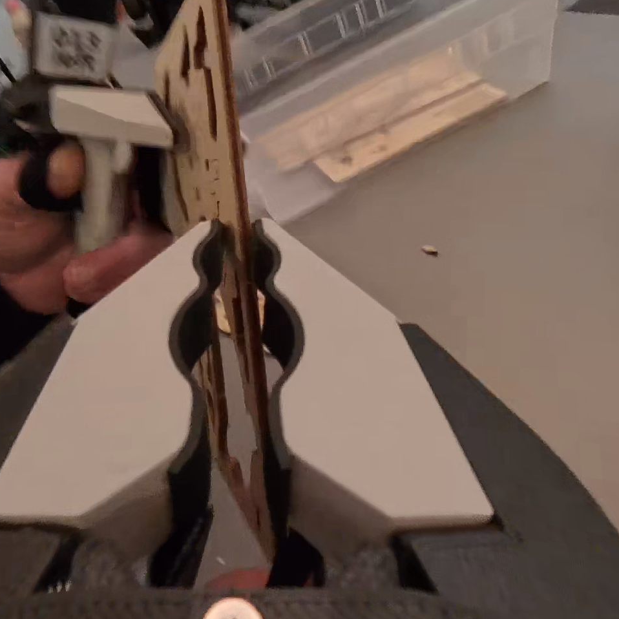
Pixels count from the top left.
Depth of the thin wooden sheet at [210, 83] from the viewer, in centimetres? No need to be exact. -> around 14 centimetres
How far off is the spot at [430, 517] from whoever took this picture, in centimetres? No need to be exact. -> around 7 centimetres
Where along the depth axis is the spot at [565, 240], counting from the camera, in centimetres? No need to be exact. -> around 33 centimetres
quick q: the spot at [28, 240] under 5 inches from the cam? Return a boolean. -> false
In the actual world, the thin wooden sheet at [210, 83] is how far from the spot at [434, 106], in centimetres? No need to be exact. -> around 36 centimetres
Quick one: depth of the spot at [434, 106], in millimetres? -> around 459 millimetres
